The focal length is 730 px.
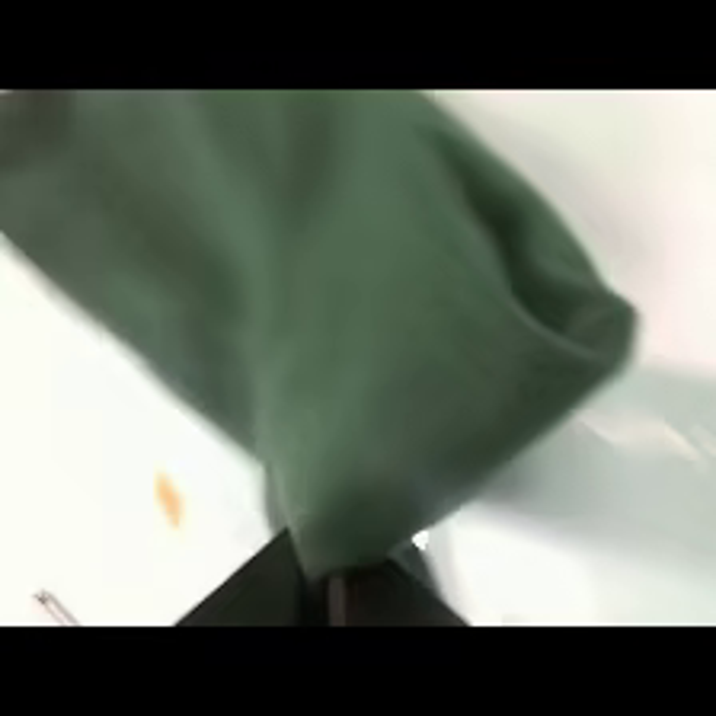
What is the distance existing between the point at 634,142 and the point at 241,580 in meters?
0.14

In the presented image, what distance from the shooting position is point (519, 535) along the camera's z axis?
24.9 centimetres

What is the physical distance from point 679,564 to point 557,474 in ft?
0.14

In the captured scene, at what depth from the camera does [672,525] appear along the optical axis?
20.6 cm

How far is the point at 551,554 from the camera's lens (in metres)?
0.24

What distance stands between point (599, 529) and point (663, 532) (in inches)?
0.78

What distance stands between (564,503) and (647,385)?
50 millimetres

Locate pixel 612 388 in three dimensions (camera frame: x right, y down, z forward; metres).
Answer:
(0.085, -0.003, 0.208)

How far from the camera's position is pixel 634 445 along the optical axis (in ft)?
0.68

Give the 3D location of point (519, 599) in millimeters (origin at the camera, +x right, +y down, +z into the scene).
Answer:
(73, 71, 257)

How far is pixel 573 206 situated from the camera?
0.647 ft

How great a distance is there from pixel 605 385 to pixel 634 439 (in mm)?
17

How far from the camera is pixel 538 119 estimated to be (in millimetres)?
196

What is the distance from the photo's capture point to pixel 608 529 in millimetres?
222

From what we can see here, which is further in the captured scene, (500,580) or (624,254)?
(500,580)

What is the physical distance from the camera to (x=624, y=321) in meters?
0.20

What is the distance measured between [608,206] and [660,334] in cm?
3.6

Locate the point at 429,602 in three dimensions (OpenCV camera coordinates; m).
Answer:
(0.023, 0.039, 0.140)

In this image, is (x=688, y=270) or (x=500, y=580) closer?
(x=688, y=270)

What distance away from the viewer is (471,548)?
0.27m
